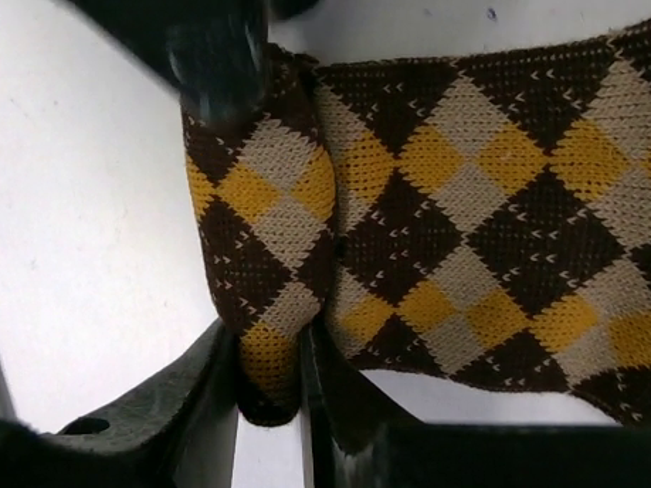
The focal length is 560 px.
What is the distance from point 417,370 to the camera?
0.140m

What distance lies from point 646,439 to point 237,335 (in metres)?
0.096

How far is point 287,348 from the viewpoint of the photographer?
0.403 ft

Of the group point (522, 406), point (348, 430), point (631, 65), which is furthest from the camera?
point (522, 406)

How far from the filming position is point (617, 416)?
0.128m

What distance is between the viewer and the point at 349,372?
101mm

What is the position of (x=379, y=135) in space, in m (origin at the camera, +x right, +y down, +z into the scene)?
(0.011, -0.023, 0.121)

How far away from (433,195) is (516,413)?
65 mm

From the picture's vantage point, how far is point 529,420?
147 millimetres

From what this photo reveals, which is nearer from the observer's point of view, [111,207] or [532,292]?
[532,292]

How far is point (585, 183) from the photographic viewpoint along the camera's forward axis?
0.116 m

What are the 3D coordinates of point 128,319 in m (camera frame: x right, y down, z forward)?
(-0.064, 0.025, 0.176)

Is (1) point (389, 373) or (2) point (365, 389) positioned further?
(1) point (389, 373)

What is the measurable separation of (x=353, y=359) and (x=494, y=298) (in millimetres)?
37

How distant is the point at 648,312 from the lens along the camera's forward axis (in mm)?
119

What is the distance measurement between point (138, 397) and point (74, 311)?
0.110 m

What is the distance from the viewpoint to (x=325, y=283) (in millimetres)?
124

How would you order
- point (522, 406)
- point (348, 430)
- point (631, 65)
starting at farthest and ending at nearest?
1. point (522, 406)
2. point (631, 65)
3. point (348, 430)

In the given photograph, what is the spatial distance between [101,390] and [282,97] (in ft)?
0.441

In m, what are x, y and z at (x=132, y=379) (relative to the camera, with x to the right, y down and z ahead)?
(-0.065, 0.046, 0.184)

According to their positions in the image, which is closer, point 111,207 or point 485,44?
point 485,44

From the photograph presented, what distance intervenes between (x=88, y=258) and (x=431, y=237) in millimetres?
109

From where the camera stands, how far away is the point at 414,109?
12.0cm
